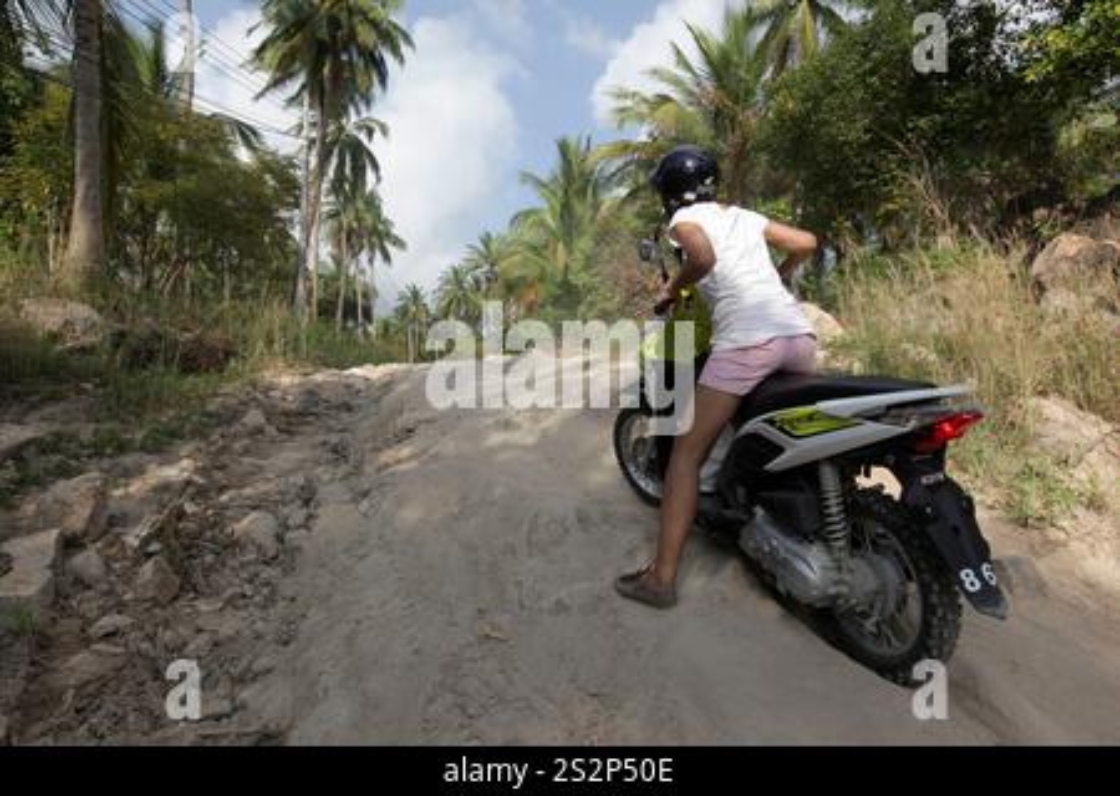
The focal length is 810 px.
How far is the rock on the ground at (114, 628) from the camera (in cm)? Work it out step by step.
Endpoints: (88, 635), (133, 619)
True size ≈ 17.4 cm
Apparent size = √((133 - 88)² + (635 - 619)²) = 48 px
Distance = focal length × true size / apparent size = 810 × 17.4 / 48 = 293.6 cm
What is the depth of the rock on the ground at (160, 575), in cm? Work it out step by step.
Endpoints: (160, 554), (160, 602)
True size ≈ 18.8 cm
Apparent size = 602 - 554 = 48 px
Distance = focal length × true size / apparent size = 810 × 18.8 / 48 = 317.2 cm
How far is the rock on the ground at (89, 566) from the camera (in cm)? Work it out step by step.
Endpoints: (67, 566), (106, 566)
True size ≈ 15.8 cm
Apparent size = 106 - 67 = 39 px
Distance = focal length × true size / apparent size = 810 × 15.8 / 39 = 328.2 cm
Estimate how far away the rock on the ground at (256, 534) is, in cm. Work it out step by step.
Endpoints: (231, 533), (280, 533)
True size ≈ 22.2 cm
Apparent size = 280 - 231 = 49 px
Distance = focal length × true size / apparent size = 810 × 22.2 / 49 = 367.0 cm
